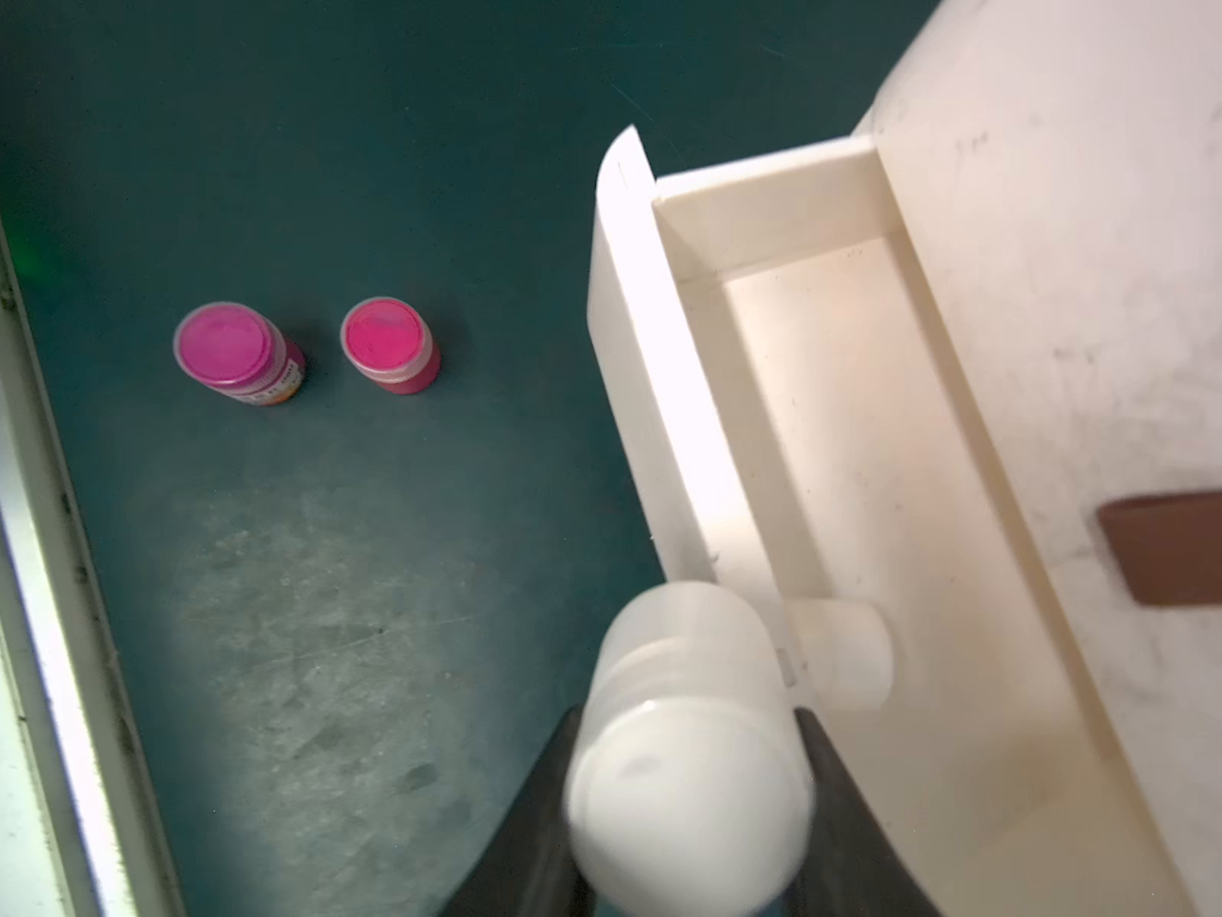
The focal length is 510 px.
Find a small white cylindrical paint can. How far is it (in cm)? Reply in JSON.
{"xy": [686, 762], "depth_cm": 6.6}
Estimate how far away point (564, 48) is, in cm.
32.3
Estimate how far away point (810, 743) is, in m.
0.082
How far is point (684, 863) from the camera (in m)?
0.067
